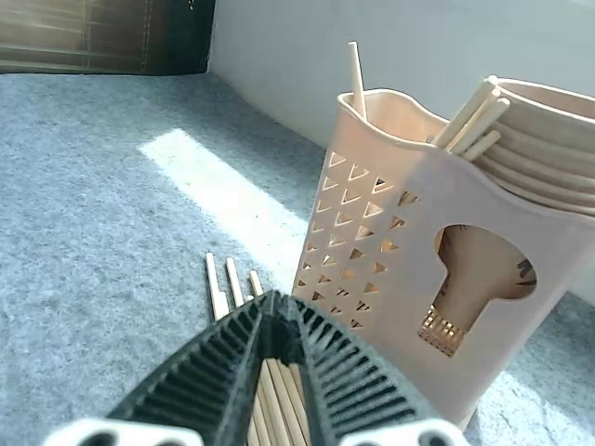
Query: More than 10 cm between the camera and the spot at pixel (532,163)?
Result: Yep.
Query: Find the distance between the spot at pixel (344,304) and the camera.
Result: 26.5 cm, roughly.
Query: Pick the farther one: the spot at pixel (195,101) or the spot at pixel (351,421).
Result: the spot at pixel (195,101)
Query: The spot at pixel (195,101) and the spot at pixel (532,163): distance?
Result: approx 55.5 cm
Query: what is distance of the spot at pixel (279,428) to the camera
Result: It's roughly 22.4 cm from the lens.
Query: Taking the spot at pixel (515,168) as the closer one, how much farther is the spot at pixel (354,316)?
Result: About 8.4 cm.
